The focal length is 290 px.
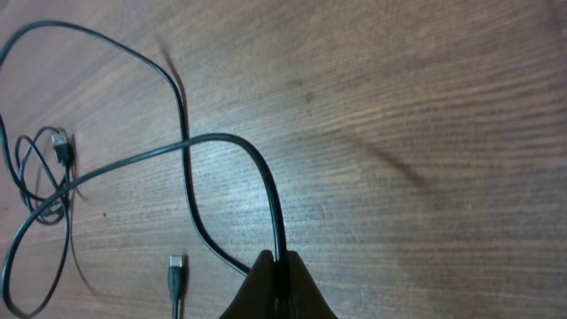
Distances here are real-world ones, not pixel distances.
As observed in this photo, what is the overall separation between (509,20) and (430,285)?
0.352 ft

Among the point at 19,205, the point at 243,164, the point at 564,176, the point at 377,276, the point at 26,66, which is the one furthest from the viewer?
the point at 26,66

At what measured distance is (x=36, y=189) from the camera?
32.9 centimetres

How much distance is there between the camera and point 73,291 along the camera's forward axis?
0.27m

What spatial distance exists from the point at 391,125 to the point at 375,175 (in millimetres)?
24

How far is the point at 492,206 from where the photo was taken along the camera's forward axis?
0.11 metres

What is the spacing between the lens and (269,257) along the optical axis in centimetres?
8.4

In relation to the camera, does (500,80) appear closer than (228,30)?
Yes

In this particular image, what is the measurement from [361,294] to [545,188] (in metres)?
0.08

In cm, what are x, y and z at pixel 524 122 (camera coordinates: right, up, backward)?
(8.9, 1.3, -10.4)

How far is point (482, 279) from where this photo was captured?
0.11 m

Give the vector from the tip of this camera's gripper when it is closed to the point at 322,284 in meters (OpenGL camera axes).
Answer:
(0.021, -0.026, -0.043)

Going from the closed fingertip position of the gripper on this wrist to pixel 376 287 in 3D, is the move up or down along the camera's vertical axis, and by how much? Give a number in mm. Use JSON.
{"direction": "down", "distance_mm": 22}

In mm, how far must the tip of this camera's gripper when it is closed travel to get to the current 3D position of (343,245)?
50

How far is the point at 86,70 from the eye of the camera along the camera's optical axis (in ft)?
0.95

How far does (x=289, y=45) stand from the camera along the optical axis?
16.1 centimetres

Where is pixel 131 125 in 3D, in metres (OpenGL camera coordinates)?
(-0.124, 0.028, -0.237)

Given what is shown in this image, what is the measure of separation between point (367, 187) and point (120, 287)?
0.689ft

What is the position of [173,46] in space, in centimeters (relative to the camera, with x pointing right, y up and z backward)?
(-8.2, 8.5, -21.8)

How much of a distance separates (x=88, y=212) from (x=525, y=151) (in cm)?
31.4

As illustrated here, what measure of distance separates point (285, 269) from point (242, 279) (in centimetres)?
9.4

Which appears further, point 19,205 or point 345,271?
point 19,205

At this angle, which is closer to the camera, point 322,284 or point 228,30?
point 322,284

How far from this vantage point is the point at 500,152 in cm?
10.7

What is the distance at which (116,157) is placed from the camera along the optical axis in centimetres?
24.5

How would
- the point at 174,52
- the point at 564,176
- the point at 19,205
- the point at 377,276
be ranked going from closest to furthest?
1. the point at 564,176
2. the point at 377,276
3. the point at 174,52
4. the point at 19,205

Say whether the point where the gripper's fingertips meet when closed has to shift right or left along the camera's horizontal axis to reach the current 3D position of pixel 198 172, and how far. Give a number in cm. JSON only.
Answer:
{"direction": "left", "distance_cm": 5.5}
